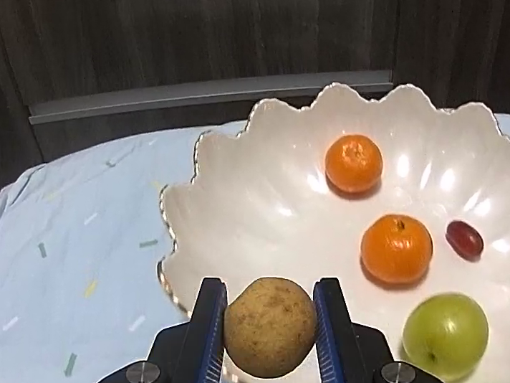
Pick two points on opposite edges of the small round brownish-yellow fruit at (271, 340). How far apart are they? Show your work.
True size ≈ 2.6 cm
Edges: (271, 277), (271, 379)
Size in the image = 379 - 277 = 102 px
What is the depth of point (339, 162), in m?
0.331
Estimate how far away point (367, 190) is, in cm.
34.1
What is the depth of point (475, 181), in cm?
32.2
